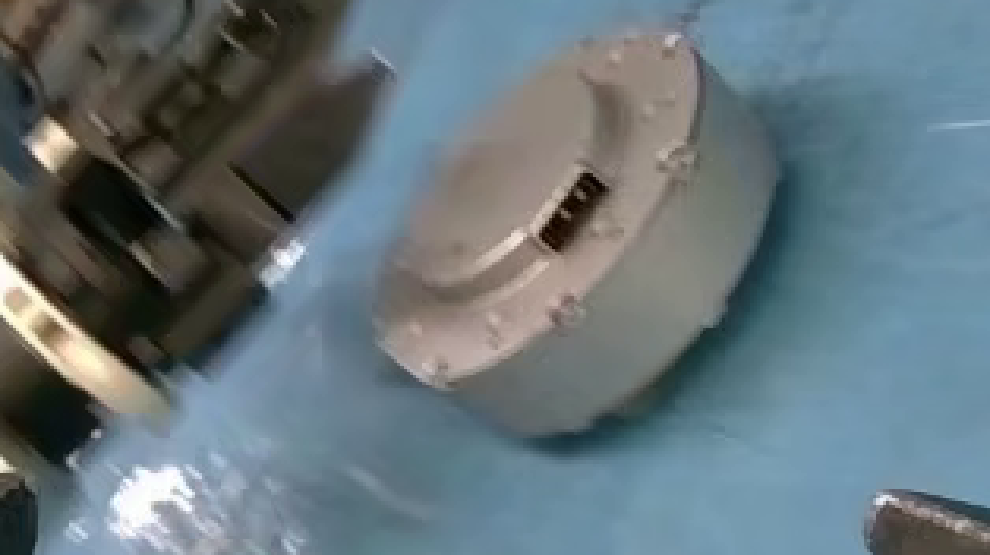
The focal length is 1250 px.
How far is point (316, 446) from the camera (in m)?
0.37
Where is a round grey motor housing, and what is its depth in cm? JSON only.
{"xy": [584, 238], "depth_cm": 24.4}
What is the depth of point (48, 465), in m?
0.28
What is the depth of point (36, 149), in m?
0.27
